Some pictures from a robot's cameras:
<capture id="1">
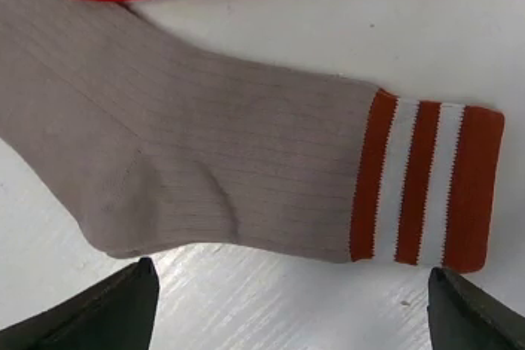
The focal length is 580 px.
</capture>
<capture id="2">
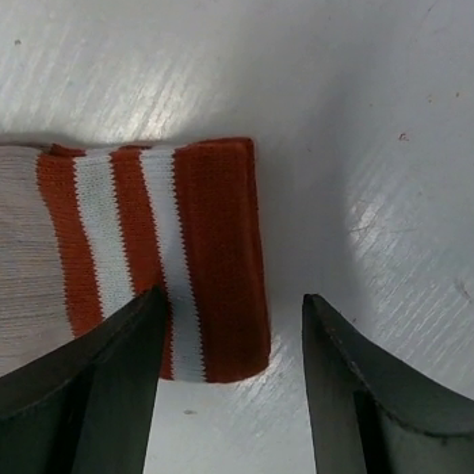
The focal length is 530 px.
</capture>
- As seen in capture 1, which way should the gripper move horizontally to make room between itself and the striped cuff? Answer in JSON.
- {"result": "left"}
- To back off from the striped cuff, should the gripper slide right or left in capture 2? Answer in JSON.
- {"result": "right"}
